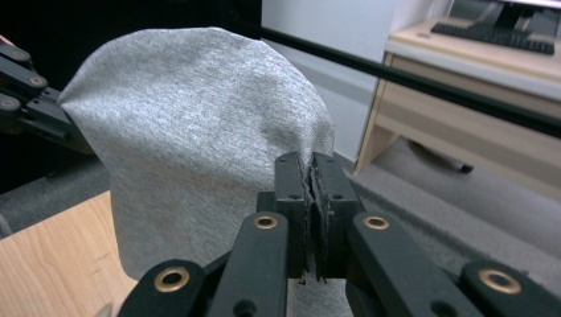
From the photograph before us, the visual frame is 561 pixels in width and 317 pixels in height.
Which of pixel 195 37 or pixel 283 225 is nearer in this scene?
pixel 283 225

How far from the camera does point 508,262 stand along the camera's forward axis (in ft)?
3.88

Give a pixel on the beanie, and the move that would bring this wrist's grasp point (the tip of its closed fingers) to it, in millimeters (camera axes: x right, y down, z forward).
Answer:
(192, 124), offset (-52, -23, 31)

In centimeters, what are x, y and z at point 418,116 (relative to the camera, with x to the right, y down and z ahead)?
(60.3, -18.0, 124.5)

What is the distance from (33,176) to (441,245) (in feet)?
6.21

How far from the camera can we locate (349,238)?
0.233 feet

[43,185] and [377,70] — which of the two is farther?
[43,185]

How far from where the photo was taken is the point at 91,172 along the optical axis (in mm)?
1472

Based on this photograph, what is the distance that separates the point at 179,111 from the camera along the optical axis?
0.489 feet

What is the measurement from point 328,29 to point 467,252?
3.775 ft

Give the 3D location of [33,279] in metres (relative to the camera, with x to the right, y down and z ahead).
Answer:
(-0.374, 0.184, 0.434)

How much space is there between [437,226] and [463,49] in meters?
0.77

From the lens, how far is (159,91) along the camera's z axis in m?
0.16

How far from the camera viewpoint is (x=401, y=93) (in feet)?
4.10

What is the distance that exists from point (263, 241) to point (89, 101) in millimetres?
154

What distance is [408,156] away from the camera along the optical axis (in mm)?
1734

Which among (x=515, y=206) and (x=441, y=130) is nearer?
(x=441, y=130)

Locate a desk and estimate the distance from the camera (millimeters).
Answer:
[478,130], 1104 millimeters

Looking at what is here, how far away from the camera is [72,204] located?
1.31m
